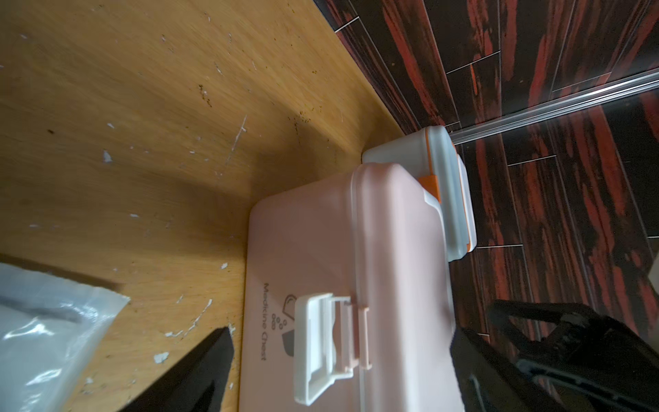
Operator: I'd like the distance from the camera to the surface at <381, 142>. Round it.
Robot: Roughly 0.58 meters.
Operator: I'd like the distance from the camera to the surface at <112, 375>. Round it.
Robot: Roughly 0.14 meters.
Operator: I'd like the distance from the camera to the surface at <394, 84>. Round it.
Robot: Roughly 0.58 meters.
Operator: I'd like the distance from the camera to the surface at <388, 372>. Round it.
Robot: Roughly 0.13 meters.
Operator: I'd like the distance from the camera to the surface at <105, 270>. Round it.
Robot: Roughly 0.14 meters.
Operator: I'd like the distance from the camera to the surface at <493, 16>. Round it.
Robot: Roughly 0.43 meters.
